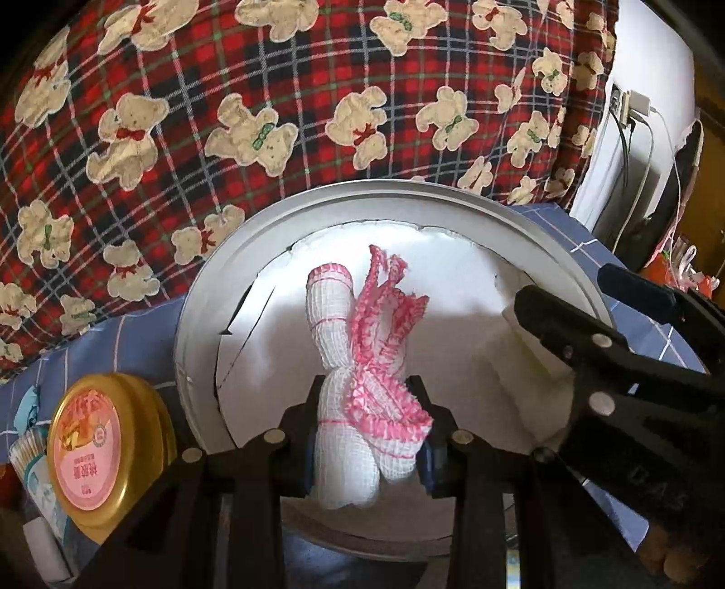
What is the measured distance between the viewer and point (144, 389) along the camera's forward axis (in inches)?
4.44

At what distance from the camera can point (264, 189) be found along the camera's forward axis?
0.208 metres

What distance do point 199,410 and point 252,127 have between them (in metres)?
0.192

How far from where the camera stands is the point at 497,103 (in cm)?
21.3

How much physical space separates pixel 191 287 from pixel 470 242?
24.3 centimetres

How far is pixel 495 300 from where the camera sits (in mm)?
218

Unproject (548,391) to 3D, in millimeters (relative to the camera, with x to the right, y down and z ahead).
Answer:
(106, 46, 132)

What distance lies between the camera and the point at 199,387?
0.400 feet

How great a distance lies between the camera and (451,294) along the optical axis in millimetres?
219

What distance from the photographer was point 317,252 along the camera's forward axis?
240 mm

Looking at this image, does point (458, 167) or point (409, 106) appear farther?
point (458, 167)

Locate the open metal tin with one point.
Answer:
[199,317]

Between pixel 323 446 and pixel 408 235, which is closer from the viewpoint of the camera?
pixel 323 446

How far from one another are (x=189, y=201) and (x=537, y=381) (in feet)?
0.911

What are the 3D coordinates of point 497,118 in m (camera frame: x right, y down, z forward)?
(0.147, -0.216, 0.228)

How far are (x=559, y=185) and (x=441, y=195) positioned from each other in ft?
0.983

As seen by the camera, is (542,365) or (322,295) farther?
(542,365)

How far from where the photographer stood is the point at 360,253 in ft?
0.799
